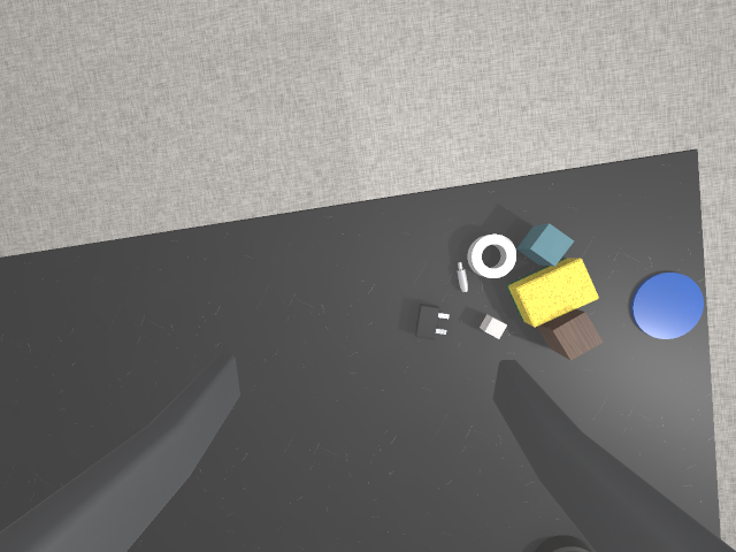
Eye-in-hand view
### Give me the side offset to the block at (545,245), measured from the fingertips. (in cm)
Roughly 21.7 centimeters right for the block at (545,245).

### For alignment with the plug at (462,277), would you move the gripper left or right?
right

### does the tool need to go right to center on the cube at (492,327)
yes

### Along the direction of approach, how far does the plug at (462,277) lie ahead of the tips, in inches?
About 11.6 inches, forward only.

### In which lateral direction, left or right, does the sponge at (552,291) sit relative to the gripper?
Right!

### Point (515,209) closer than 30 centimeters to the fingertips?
no

